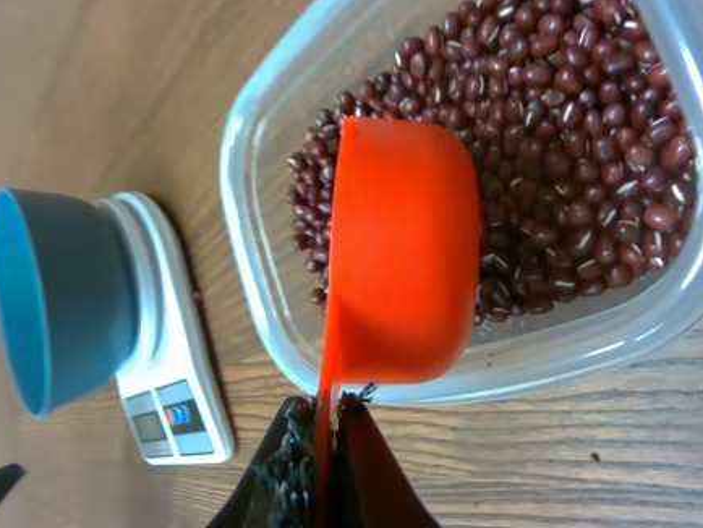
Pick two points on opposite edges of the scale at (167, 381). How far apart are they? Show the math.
True span ≈ 21.2 cm
Edge pixels: (115, 194), (189, 464)
Apparent span = √((189 − 115)² + (464 − 194)²) = 280 px
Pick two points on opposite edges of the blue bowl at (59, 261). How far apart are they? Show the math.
True span ≈ 13.8 cm
Edge pixels: (47, 193), (81, 395)
Apparent span = √((81 − 47)² + (395 − 193)²) = 205 px
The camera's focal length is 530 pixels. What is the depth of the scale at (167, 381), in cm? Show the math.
Depth = focal length × true span / apparent span = 530 × 21.2 / 280 = 40.1 cm
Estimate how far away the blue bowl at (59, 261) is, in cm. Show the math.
Depth = focal length × true span / apparent span = 530 × 13.8 / 205 = 35.7 cm
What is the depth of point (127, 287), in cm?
36.0
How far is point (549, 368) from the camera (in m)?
0.119
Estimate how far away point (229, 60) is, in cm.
32.8
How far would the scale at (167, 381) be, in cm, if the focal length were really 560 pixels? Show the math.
Depth = focal length × true span / apparent span = 560 × 21.2 / 280 = 42.4 cm
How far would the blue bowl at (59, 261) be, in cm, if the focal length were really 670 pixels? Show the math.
Depth = focal length × true span / apparent span = 670 × 13.8 / 205 = 45.1 cm
